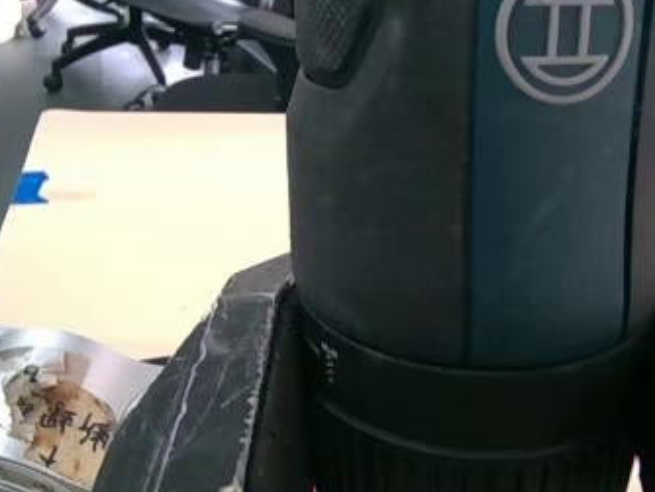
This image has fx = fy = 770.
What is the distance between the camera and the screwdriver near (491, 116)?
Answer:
0.060 meters
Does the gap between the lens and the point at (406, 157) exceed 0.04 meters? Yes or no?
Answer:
yes
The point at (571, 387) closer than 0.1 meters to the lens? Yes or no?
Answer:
yes
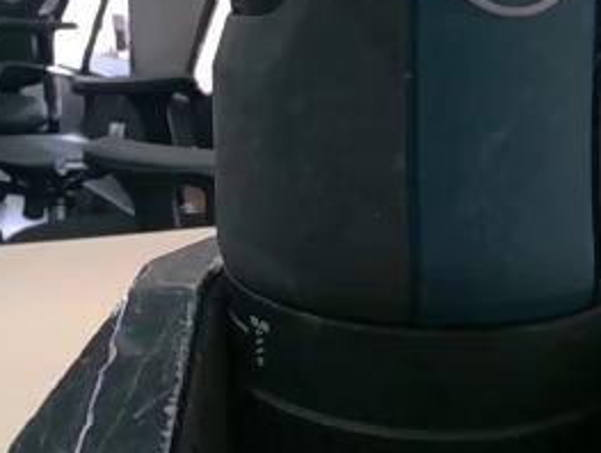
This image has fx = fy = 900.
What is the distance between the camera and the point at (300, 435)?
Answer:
0.075 meters
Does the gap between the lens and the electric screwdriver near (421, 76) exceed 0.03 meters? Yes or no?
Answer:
yes
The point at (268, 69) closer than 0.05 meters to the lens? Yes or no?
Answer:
no
